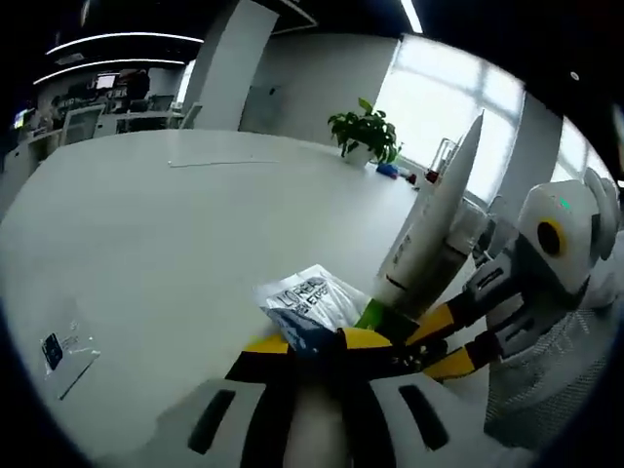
In this picture, how far from the camera is point (145,270)? Give it in cm. Format: JSON
=> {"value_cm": 12.6}
I need to know if the white tube @ (434,229) is closer than 20 cm to the camera. Format: JSON
=> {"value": true}
Point (245,263) is how far from the camera? Give it in cm. Format: JSON
=> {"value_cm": 18.0}
how far behind point (378,309), depth-wise, is point (213,140)? Give it in cm. Format: JSON
=> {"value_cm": 43.3}
